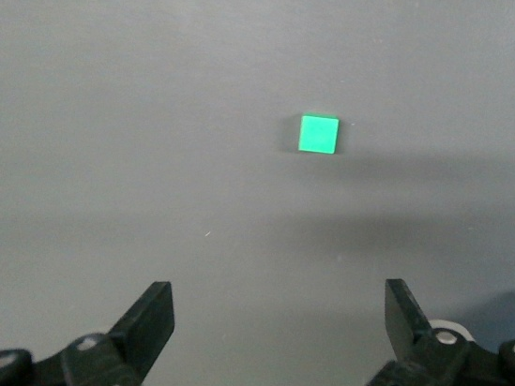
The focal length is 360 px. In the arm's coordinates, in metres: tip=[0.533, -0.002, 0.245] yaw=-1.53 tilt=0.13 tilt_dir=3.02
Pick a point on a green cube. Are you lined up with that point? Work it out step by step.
Green cube: at (317, 127)
Going straight down, the gripper lands at: (298, 174)
Gap right in the image ≈ 0.020 m
Gap up in the image ≈ 0.055 m
Image right, in the arm's axes = (cos(yaw), sin(yaw)) = (cos(-1.53), sin(-1.53)) = (0.041, -0.999)
Image up, in the arm's axes = (-sin(yaw), cos(yaw)) = (0.999, 0.041)
Move = gap right · image right + gap up · image up = 0.020 · (0.041, -0.999) + 0.055 · (0.999, 0.041) = (0.056, -0.018) m
New position = tip + move = (0.533, -0.002) + (0.056, -0.018) = (0.589, -0.020) m
Length of the move = √(0.056² + (-0.018)²) = 0.059 m
Lined up (within 0.02 m)? 0.059 ≥ 0.02, so no
